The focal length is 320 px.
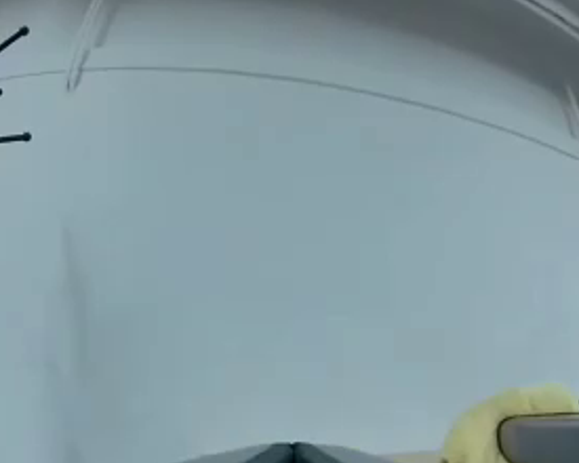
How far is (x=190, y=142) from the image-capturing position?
119.8cm

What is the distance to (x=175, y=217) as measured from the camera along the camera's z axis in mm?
1089

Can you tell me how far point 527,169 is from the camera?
57.51 inches

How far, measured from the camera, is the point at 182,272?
102.8 cm

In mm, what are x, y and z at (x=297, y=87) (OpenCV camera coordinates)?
(36, -629, 1364)

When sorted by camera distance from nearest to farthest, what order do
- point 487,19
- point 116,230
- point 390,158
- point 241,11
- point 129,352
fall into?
point 129,352 < point 116,230 < point 390,158 < point 241,11 < point 487,19

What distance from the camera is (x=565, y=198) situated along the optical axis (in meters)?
1.465

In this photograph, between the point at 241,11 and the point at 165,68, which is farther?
the point at 241,11

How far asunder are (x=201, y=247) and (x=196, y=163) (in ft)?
1.075

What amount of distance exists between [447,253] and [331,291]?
20.54 inches

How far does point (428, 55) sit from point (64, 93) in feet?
5.860

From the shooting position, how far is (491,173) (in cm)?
139.5

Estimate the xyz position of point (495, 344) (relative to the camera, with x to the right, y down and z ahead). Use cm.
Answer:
(85.3, 43.7, 111.7)

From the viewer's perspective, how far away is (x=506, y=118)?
155.5 centimetres

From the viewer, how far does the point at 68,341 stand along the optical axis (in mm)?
893

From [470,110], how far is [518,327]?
109.4cm

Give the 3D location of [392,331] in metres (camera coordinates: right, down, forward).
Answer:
(0.371, 0.351, 1.068)

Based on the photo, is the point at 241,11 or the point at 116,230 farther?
the point at 241,11

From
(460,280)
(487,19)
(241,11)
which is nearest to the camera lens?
(460,280)

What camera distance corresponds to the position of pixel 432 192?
1291 millimetres

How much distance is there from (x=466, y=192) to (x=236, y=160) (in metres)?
0.986

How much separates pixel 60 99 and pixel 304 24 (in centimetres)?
119.0

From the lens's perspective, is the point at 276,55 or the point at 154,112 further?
the point at 276,55
